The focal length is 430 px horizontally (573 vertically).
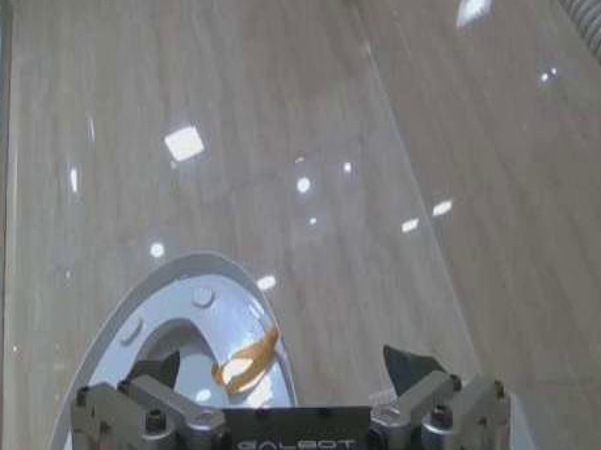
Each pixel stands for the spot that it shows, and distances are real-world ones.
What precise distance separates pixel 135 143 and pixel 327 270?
0.629 metres

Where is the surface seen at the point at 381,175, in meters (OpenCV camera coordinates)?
(0.170, -0.078, 0.910)

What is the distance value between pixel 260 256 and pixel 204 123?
0.372 metres

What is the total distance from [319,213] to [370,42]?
1.214 ft

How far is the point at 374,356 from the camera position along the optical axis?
2.582 ft

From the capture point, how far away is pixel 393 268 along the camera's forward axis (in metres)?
0.830

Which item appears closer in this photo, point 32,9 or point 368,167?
point 368,167

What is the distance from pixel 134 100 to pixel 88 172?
201 mm

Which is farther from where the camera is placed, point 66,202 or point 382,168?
point 66,202

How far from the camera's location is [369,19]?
1.010 meters

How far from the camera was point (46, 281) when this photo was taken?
3.475ft

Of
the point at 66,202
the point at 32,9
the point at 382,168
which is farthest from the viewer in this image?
the point at 32,9

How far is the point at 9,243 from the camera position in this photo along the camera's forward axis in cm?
112.2

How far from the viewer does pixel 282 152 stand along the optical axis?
100.8 cm

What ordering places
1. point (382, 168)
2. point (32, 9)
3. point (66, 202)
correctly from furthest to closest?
point (32, 9) > point (66, 202) > point (382, 168)

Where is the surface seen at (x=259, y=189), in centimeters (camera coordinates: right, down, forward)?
(-9.4, -6.0, 97.9)

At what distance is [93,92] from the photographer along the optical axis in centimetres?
123.0

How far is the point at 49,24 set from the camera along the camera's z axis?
1353 millimetres

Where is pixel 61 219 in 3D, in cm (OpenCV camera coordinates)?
(-65.2, -1.1, 111.4)

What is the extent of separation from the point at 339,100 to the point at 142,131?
54.1 centimetres

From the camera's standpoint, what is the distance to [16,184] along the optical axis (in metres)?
1.181

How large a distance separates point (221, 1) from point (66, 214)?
0.632 metres

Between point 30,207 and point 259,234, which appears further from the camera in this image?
point 30,207
